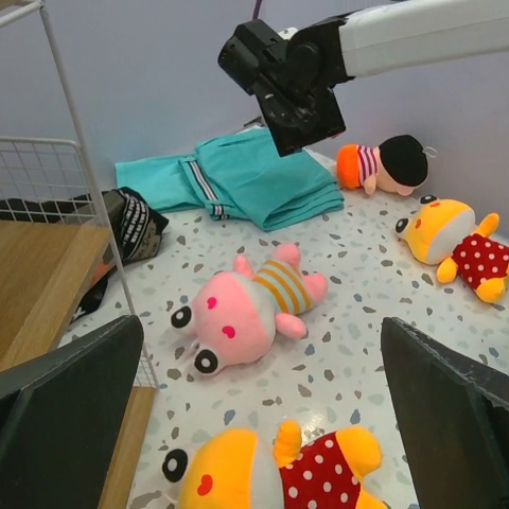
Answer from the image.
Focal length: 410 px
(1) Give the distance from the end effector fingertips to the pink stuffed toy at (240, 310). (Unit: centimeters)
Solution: 33 cm
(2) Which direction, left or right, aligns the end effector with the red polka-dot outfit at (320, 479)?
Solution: right
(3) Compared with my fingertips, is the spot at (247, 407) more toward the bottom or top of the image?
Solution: bottom
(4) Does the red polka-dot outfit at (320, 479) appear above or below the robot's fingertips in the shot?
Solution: below
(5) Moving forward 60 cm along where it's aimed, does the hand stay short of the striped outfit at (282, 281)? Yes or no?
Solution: no
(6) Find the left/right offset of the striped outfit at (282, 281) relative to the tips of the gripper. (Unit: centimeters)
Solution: right by 1 cm
